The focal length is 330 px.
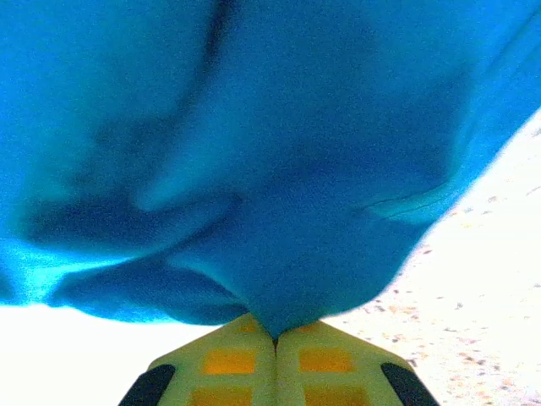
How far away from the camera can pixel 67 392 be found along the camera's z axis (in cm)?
13.7

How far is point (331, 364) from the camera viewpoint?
0.069 meters

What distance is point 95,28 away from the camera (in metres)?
0.075

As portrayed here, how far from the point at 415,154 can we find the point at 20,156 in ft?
0.338

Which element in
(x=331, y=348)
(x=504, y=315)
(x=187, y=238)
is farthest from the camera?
(x=504, y=315)

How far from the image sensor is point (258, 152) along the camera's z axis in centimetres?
8.9

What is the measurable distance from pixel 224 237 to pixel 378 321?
2.65 inches

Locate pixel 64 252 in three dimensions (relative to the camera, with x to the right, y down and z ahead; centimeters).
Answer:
(-5.6, 1.2, 8.8)

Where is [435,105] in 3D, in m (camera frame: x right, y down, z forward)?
(0.042, -0.026, 0.085)

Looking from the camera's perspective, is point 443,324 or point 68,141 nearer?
point 68,141

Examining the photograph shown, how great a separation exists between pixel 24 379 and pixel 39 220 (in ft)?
0.291

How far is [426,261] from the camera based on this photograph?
0.108 meters

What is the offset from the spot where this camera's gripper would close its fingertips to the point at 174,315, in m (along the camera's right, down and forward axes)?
(-0.029, -0.003, 0.001)

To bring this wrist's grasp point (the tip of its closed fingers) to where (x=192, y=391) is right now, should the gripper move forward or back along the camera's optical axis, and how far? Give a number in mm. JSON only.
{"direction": "back", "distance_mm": 36}

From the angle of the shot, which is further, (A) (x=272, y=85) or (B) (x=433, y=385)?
(B) (x=433, y=385)

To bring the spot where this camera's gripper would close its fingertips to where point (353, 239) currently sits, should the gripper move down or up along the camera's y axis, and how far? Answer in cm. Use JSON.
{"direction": "up", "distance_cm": 2.5}

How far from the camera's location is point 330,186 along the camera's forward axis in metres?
0.089

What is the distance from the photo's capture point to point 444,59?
81mm

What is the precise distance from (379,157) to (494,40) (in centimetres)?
3.8

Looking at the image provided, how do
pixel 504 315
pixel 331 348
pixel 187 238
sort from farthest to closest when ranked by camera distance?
pixel 504 315 > pixel 187 238 > pixel 331 348

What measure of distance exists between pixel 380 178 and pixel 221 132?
4.4 cm

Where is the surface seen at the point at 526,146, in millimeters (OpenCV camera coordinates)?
(71, -17, 91)

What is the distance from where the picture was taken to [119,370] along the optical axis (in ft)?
0.429

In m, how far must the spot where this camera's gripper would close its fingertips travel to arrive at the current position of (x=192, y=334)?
0.044

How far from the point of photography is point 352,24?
0.078 m

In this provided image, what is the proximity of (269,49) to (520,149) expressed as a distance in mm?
74

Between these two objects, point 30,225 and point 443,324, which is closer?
point 30,225
